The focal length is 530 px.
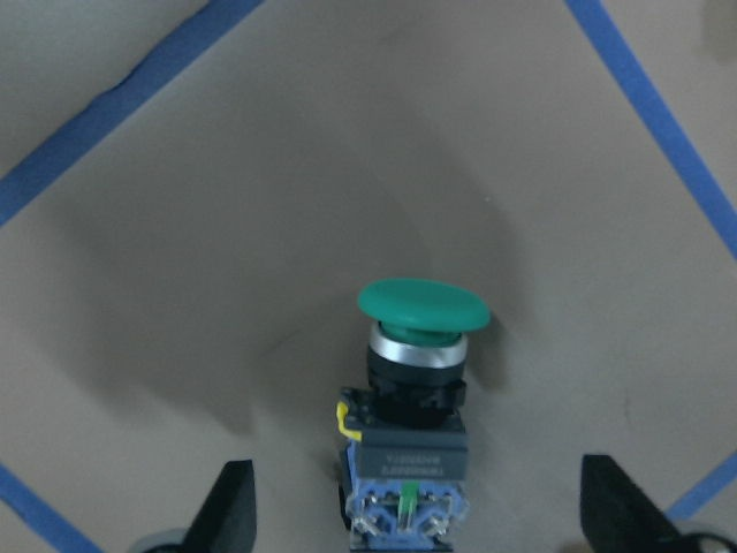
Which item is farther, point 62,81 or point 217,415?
point 217,415

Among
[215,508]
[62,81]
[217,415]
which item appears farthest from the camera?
[217,415]

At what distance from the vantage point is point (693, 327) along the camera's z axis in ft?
0.605

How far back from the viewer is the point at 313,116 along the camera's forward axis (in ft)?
0.511

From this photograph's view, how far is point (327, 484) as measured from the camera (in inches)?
6.89

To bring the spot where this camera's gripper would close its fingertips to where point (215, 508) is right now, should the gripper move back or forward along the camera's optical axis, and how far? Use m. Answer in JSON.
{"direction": "back", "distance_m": 0.040}

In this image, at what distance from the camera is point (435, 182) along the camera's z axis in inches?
6.47

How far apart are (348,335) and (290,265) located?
0.029 meters

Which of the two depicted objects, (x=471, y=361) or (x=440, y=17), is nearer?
(x=440, y=17)

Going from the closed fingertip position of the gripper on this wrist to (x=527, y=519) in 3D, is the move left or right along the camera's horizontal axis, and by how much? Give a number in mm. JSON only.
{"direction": "right", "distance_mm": 43}

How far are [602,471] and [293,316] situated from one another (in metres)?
0.095

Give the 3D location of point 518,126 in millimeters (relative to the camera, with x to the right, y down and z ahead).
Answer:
(45, -47, 164)

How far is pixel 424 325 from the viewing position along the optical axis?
140 mm

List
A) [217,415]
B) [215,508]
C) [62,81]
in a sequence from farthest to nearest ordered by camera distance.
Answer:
[217,415]
[62,81]
[215,508]

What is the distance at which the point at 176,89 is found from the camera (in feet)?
0.489

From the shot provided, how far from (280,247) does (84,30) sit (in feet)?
0.252

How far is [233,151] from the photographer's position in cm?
15.4

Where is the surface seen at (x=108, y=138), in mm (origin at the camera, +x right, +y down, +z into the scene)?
(-73, -39, 149)

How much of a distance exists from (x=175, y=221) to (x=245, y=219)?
0.020m

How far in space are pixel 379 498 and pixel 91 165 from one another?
122mm

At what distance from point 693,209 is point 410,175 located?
0.097 meters

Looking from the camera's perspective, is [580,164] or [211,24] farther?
[580,164]

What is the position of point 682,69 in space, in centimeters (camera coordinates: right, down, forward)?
(9.8, -6.6, 16.7)

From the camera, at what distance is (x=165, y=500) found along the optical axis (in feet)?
0.552

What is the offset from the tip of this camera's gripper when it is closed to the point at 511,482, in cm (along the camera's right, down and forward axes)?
(3.6, 1.3, 2.5)

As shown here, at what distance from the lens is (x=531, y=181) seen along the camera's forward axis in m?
0.168

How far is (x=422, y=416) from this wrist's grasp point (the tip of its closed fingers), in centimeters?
2.4
